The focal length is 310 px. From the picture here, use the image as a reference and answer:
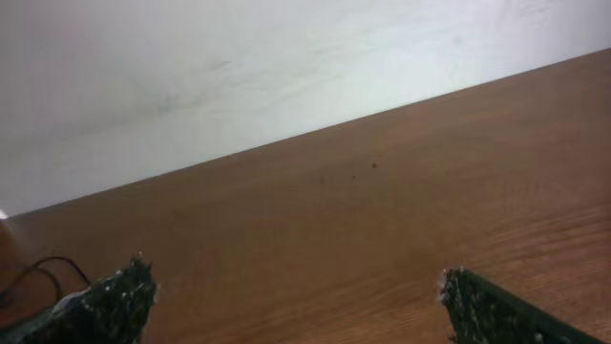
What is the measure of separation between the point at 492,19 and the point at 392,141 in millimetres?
326

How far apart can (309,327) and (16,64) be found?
61.5cm

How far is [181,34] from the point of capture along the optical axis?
518mm

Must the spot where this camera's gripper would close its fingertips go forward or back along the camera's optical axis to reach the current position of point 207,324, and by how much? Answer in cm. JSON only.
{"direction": "forward", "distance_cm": 19.5}

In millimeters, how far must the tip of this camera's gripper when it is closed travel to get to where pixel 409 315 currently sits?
199

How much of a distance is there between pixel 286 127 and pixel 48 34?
41.7cm

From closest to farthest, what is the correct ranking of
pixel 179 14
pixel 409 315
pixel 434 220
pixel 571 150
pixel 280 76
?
pixel 409 315
pixel 434 220
pixel 571 150
pixel 179 14
pixel 280 76

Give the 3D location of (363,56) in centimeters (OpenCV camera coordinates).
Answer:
(10.7, -21.6, 58.0)

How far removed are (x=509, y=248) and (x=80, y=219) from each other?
0.630m

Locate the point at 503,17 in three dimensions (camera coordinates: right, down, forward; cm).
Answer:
(37.5, -29.4, 58.3)

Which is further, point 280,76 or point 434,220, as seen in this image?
point 280,76

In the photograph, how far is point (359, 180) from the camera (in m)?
0.439

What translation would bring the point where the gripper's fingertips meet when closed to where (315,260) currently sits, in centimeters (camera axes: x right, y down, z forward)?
(1.1, 5.9, 23.4)

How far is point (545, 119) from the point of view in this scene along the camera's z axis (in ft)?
1.507

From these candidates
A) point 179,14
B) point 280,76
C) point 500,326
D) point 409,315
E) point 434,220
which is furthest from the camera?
point 280,76

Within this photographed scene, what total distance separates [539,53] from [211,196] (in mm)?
702

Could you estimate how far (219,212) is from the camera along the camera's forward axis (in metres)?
0.449

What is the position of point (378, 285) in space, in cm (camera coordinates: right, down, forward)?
(6.7, 10.4, 28.5)

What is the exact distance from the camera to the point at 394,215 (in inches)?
14.19

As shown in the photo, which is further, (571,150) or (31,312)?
(571,150)

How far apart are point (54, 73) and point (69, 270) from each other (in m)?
0.335

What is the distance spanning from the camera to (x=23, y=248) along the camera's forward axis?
489mm

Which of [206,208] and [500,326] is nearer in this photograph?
[500,326]

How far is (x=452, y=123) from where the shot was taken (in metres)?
0.518

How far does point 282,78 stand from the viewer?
577 mm

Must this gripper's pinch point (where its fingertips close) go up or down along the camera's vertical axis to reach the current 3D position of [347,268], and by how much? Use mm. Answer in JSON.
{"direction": "down", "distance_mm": 63}

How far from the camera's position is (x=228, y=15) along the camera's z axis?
0.515 meters
